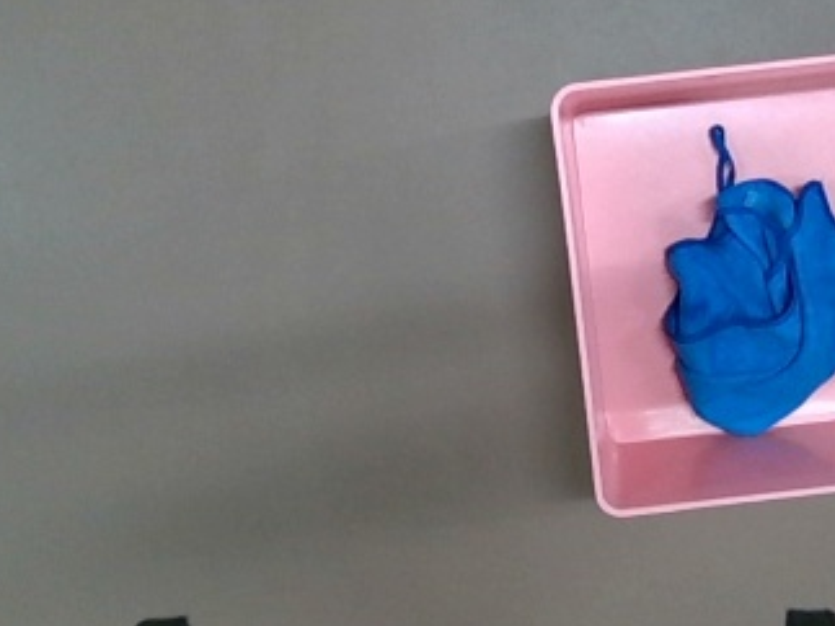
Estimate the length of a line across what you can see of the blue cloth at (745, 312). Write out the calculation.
Physical size ≈ 15.9 cm
Edges: (693, 407), (817, 182)
Apparent size = √((817 − 693)² + (407 − 182)²) = 257 px
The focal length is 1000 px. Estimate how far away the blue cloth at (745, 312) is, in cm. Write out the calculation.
Distance from the camera = focal length × physical size ÷ apparent size = 1000 × 15.9 ÷ 257 = 61.9 cm
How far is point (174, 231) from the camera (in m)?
0.64
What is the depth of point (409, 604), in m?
0.68
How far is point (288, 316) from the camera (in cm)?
65.0
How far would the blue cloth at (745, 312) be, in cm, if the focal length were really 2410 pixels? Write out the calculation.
Distance from the camera = focal length × physical size ÷ apparent size = 2410 × 15.9 ÷ 257 = 149.1 cm
